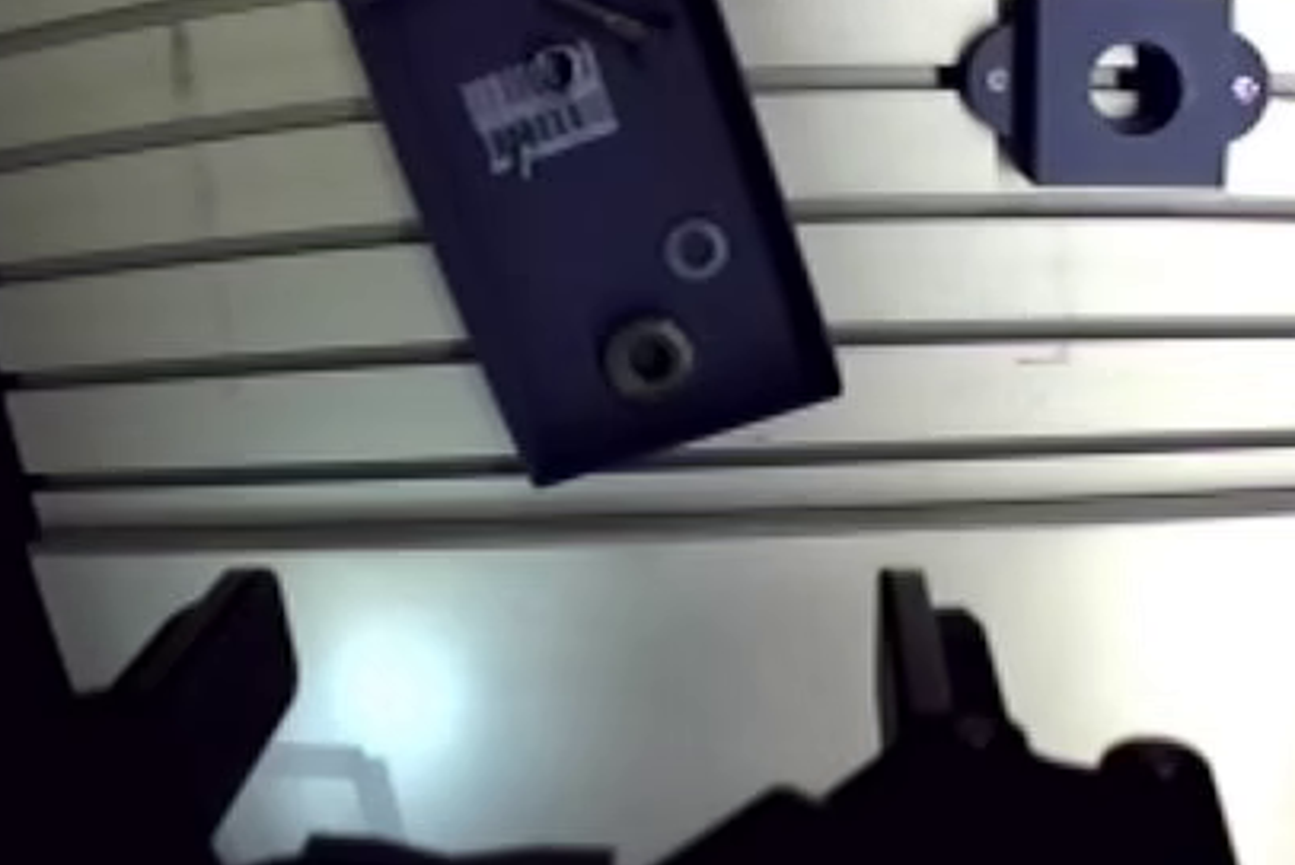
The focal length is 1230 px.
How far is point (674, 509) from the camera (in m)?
0.505
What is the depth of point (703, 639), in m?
0.518
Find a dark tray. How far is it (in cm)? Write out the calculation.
Location: (534, 23)
Edge pixels: (428, 235), (755, 117)
Size in the image = √((755 − 428)² + (235 − 117)²) = 348 px
True size ≈ 12.7 cm
Depth = focal length × true size / size in the image = 1230 × 12.7 / 348 = 44.9 cm
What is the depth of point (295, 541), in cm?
49.5
